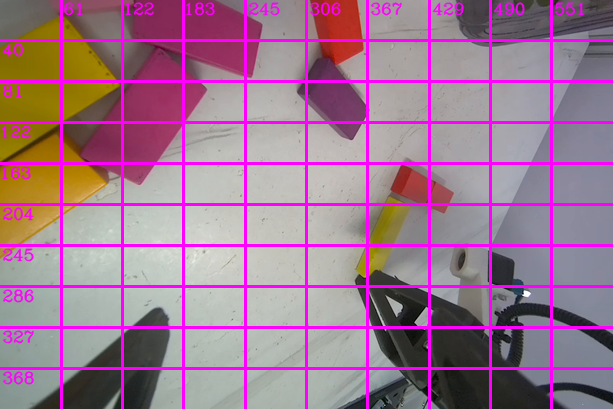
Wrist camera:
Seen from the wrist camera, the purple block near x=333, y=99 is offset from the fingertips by two centimetres to the right.
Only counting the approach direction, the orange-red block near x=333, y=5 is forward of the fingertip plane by thirteen centimetres.
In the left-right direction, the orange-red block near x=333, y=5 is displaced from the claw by two centimetres to the right.
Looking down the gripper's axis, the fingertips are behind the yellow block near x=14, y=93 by four centimetres.
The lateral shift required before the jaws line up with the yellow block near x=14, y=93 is eleven centimetres to the left.
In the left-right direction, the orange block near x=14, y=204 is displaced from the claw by twelve centimetres to the left.
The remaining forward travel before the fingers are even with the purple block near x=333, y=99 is thirteen centimetres.
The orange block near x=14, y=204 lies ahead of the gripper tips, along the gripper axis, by three centimetres.
